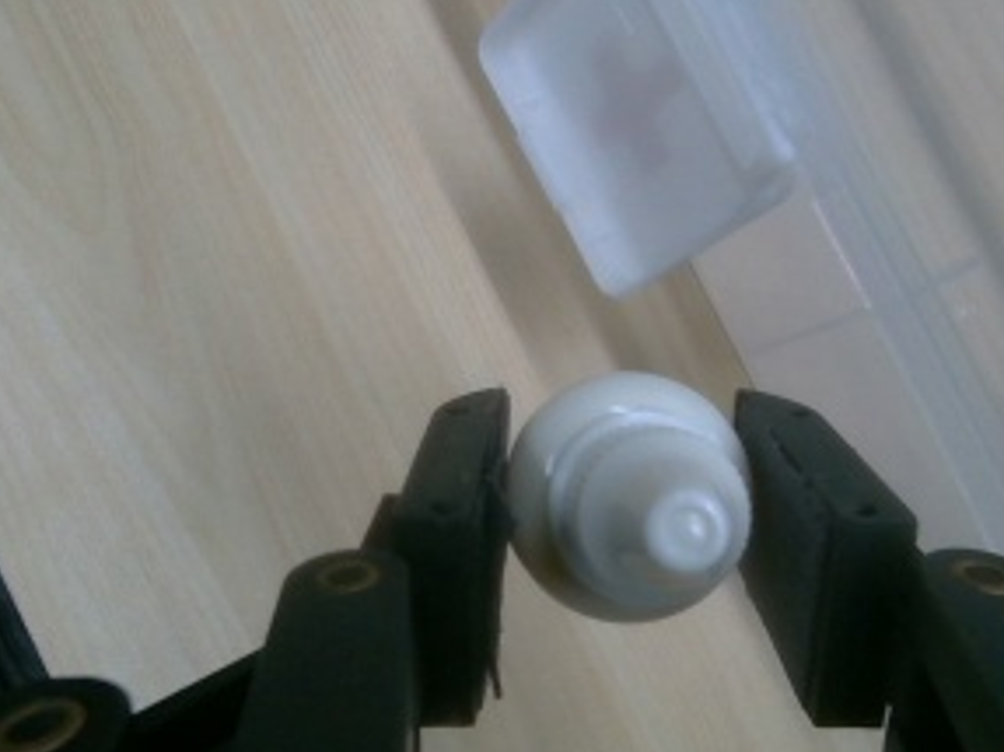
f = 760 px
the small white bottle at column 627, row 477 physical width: 2.7 centimetres
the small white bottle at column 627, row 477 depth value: 7.8 centimetres
